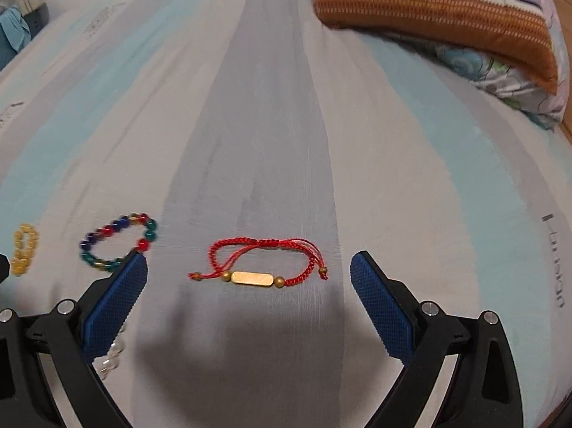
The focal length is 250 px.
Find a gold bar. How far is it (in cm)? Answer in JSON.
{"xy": [239, 277], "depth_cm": 16.9}
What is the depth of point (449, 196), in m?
0.208
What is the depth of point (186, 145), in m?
0.259
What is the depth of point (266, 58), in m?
0.388
